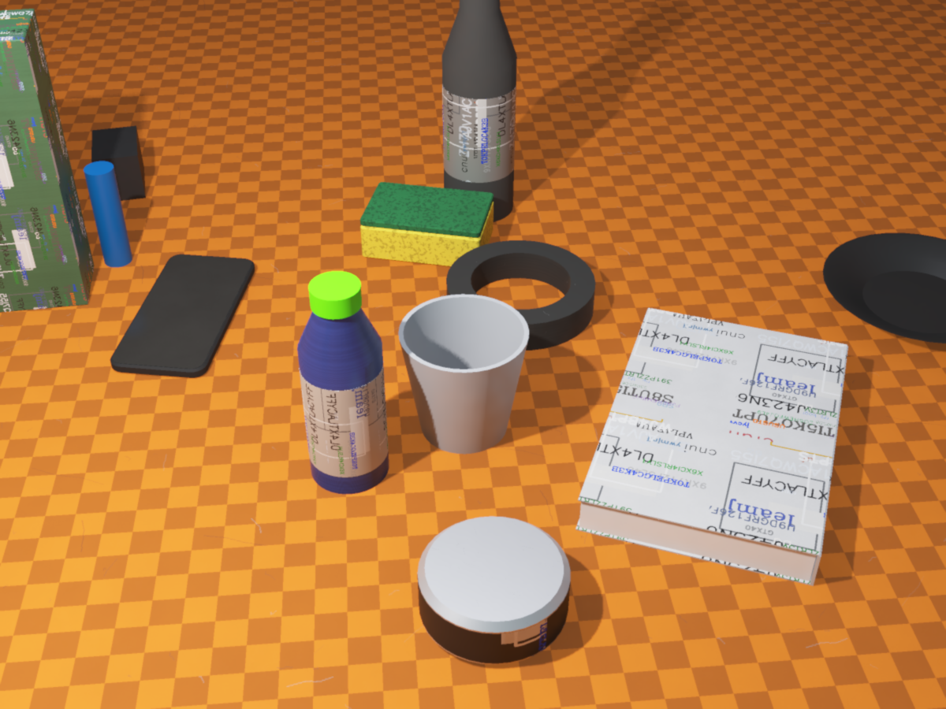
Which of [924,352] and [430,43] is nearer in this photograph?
[924,352]

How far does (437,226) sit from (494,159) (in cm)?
8.4

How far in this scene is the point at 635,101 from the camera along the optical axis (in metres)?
1.193

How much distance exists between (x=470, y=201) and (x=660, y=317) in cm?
20.1

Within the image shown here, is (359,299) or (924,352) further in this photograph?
(924,352)

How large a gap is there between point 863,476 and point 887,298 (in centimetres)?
20.5

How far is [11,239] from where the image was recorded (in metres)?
0.867

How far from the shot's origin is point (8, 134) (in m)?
0.818

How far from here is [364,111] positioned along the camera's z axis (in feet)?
3.851

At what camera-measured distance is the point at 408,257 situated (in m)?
0.954

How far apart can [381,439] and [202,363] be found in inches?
6.91

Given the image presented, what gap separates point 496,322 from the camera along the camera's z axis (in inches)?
30.93

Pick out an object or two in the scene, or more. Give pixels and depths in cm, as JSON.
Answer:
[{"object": "phone", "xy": [184, 317], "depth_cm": 88.6}, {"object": "sponge", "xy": [425, 223], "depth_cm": 93.8}]

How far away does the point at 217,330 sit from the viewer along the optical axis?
0.873 m

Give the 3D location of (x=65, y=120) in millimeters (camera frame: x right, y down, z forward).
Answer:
(-399, -229, 1158)

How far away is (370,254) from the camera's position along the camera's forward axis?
0.960m

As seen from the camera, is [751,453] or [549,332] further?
[549,332]

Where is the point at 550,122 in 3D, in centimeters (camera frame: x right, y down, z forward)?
(7.6, -22.7, 115.6)
